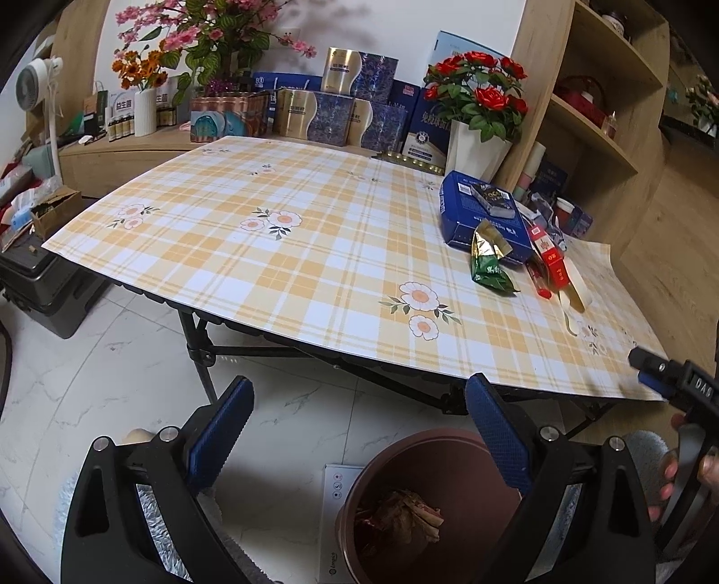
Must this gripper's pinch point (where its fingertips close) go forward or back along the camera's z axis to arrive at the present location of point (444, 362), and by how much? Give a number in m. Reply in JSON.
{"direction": "forward", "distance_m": 0.072}

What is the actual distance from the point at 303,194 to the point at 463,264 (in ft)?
0.77

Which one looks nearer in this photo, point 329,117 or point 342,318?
point 342,318

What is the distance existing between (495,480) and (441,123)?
3.159ft

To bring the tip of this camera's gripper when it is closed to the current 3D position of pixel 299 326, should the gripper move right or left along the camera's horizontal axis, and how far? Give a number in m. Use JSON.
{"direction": "left", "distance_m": 0.042}

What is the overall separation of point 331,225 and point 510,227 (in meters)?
0.24

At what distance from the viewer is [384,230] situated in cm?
33.4

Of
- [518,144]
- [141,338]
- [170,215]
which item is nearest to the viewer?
[170,215]

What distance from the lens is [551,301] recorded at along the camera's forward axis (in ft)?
1.04

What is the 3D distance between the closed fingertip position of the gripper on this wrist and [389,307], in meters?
0.11

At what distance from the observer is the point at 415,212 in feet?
1.33

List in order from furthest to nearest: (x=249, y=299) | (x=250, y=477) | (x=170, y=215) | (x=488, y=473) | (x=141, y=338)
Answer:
1. (x=141, y=338)
2. (x=250, y=477)
3. (x=488, y=473)
4. (x=170, y=215)
5. (x=249, y=299)

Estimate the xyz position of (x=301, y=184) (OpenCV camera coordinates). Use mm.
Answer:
(-85, -173, 390)

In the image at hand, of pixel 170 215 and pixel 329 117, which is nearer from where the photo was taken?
pixel 170 215

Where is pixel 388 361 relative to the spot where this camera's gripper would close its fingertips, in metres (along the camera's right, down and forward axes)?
(0.022, 0.010, 0.061)

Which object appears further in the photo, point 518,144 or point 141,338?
point 141,338

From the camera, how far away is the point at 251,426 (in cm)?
57.0

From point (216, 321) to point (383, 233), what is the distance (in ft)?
0.71

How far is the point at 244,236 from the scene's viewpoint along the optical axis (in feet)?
0.86

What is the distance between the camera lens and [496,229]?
0.985 ft

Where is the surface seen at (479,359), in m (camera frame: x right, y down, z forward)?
(0.102, 0.051, 0.211)

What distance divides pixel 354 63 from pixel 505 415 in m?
0.91

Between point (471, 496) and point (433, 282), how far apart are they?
369mm

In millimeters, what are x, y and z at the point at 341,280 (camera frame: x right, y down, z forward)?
(-14, -16, 245)

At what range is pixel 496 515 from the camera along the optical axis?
280 millimetres

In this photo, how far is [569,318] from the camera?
0.29 m

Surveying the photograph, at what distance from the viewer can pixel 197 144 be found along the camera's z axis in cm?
62.3
